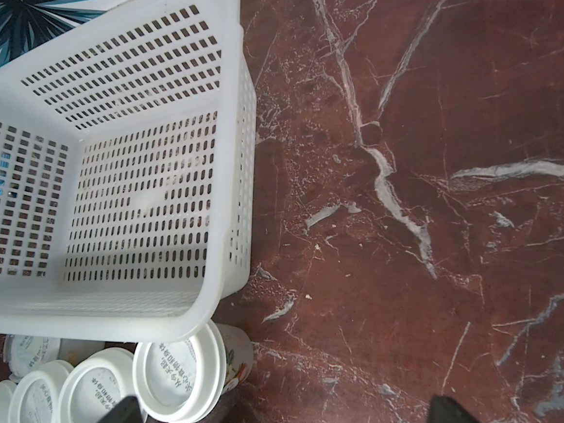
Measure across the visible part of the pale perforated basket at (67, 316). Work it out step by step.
Physical size ≈ 27.1 cm
Opposite edges: (86, 339), (100, 16)
Size in pixels = √((100 − 86)² + (339 − 16)²) = 323 px
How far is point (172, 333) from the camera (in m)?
0.197
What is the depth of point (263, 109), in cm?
34.1
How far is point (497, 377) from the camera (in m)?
0.214
